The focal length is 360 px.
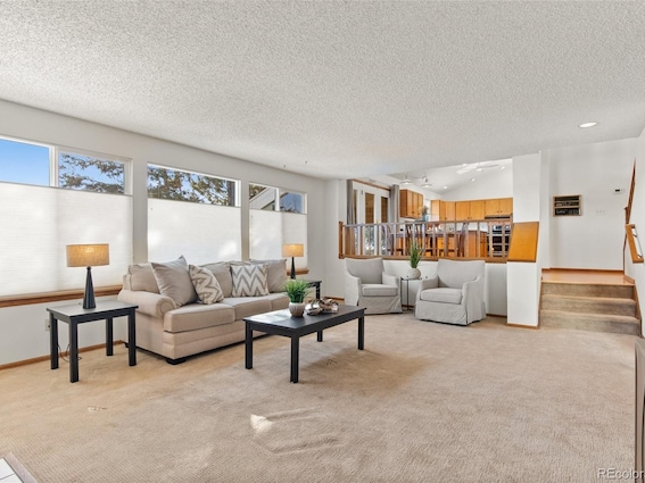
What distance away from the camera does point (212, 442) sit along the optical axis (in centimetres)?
208

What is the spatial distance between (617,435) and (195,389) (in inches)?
111

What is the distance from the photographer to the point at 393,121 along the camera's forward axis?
13.1 ft

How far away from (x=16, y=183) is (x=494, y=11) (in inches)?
165

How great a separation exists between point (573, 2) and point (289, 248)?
440 cm

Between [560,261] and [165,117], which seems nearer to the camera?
[165,117]

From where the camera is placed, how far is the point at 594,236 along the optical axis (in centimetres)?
750

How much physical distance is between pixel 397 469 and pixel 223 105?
10.6ft

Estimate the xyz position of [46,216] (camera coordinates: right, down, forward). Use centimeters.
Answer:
(-280, -25, 356)

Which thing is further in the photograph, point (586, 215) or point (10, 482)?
point (586, 215)

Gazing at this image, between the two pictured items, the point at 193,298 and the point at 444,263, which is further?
the point at 444,263

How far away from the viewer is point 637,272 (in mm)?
4966

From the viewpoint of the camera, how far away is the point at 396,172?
683 centimetres

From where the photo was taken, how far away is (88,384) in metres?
2.91

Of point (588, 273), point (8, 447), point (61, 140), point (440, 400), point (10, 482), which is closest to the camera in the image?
point (10, 482)

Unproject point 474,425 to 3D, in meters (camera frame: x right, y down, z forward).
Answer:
(0.96, 1.16, 2.33)

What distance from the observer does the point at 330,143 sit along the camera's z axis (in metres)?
4.84

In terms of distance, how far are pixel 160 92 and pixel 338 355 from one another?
300cm

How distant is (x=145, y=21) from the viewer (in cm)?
210

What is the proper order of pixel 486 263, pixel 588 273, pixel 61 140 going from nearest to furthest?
pixel 61 140, pixel 486 263, pixel 588 273

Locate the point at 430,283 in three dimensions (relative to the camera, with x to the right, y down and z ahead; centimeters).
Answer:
(167, 65, 572)

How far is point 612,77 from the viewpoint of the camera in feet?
9.84

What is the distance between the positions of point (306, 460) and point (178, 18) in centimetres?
259
